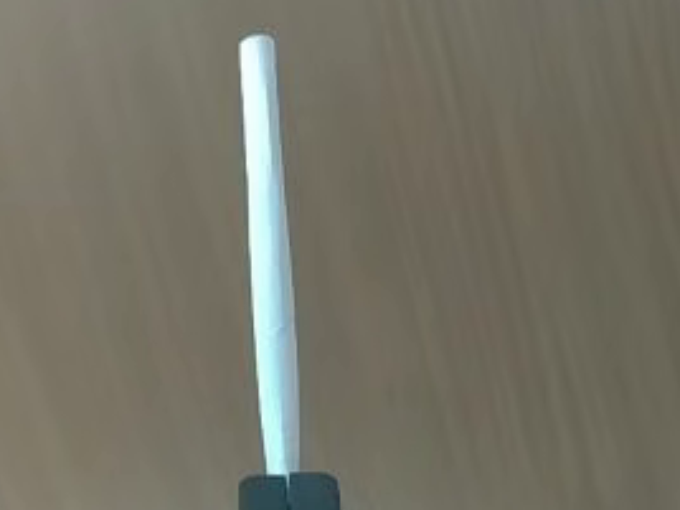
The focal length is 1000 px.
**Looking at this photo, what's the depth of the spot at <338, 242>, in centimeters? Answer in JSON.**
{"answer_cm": 47.5}

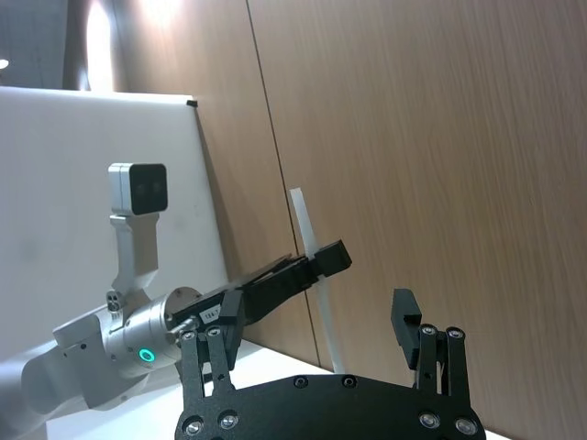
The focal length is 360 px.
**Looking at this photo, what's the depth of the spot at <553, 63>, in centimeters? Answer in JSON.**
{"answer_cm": 32.4}

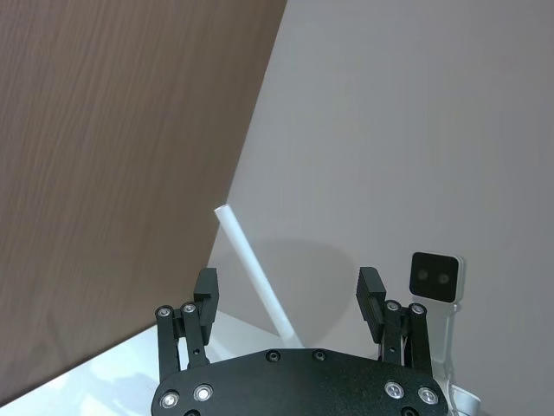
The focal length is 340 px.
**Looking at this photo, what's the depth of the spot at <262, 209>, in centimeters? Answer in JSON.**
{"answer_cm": 77.5}

